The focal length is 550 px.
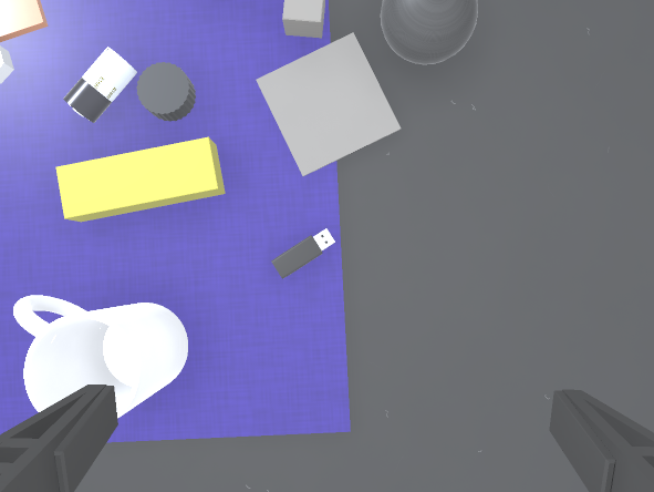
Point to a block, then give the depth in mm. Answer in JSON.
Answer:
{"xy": [139, 180], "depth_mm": 384}

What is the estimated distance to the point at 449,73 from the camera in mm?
415

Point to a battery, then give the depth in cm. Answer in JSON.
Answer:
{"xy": [100, 85], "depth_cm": 39.0}

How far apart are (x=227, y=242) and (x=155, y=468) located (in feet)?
0.573

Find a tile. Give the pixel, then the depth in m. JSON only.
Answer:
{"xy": [328, 104], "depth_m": 0.410}

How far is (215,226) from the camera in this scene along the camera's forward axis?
409 millimetres

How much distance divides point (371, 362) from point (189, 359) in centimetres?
13.4

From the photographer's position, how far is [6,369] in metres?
0.406

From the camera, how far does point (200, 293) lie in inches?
16.02

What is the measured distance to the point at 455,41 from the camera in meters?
0.367

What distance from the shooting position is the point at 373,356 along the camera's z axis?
406mm

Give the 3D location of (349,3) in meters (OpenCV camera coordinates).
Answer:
(0.017, -0.184, 0.418)

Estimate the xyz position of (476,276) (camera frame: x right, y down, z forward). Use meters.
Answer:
(0.111, 0.023, 0.408)

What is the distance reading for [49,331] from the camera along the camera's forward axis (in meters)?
0.307

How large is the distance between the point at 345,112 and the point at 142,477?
0.309m

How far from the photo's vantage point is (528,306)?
0.407 metres

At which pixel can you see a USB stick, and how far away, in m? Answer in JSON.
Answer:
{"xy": [302, 253], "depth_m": 0.399}

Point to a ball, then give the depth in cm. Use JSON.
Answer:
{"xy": [428, 17], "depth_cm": 35.3}

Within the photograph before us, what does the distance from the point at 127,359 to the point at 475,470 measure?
10.48 inches

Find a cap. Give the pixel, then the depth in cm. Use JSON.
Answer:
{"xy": [166, 91], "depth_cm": 39.4}
